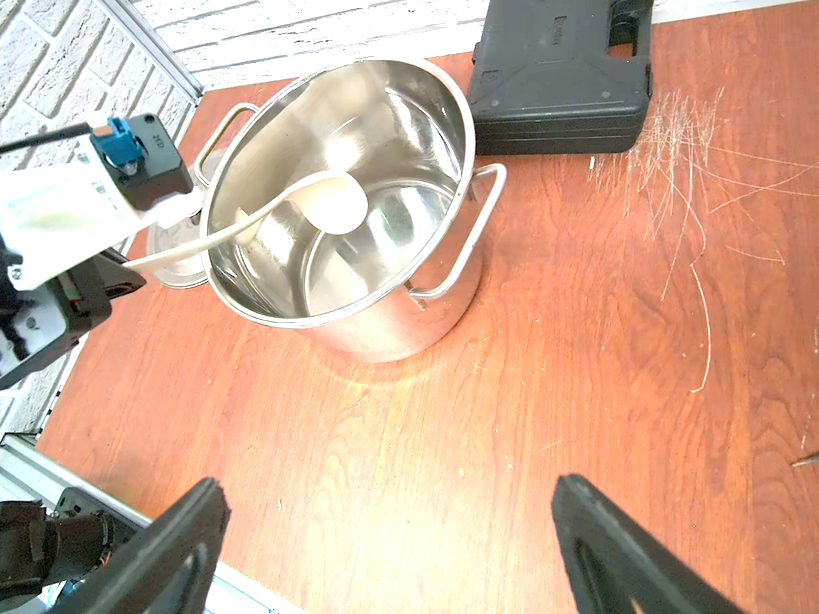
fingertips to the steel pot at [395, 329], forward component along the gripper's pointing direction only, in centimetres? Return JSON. {"estimate_cm": 20.1}
